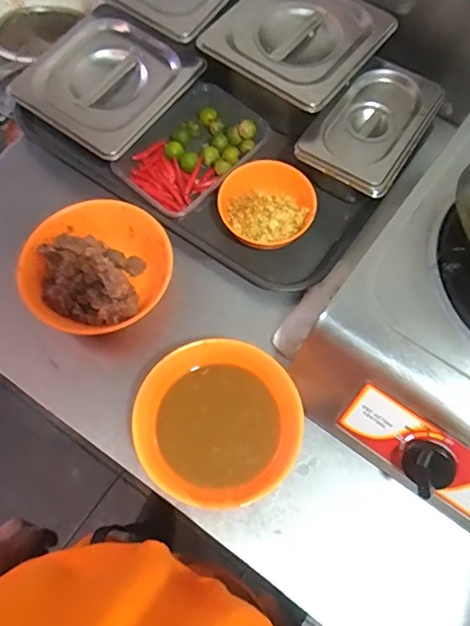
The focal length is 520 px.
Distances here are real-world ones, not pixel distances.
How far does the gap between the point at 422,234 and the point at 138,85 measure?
1.242 ft

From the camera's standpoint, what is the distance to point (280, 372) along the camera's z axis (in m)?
0.496

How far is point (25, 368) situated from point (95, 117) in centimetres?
29.9

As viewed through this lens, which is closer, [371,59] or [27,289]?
[27,289]

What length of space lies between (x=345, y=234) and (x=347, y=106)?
0.147 meters

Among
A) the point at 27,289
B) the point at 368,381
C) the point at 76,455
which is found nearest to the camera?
the point at 368,381

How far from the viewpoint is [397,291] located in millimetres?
460

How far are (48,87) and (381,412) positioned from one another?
0.524m

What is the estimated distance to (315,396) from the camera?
48.6 centimetres

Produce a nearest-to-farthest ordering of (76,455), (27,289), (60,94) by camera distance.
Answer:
(27,289) → (60,94) → (76,455)

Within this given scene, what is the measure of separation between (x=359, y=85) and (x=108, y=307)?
39.1cm

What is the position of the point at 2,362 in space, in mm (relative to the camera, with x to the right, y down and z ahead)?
(-258, 55, 574)

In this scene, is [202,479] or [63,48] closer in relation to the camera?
[202,479]

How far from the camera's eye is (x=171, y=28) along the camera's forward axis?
0.627 m

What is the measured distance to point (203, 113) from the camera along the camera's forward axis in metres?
0.659

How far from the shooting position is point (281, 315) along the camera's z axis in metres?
0.585

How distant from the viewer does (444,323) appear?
0.446 m

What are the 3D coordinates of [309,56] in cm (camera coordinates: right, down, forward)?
(8.6, -29.6, 61.5)

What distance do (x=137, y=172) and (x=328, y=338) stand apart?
1.080ft

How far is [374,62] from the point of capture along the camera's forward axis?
64.1 centimetres

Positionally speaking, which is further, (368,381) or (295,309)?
(295,309)

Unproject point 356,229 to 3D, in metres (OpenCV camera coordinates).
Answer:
(0.143, -0.098, 0.612)

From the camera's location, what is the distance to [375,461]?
482mm
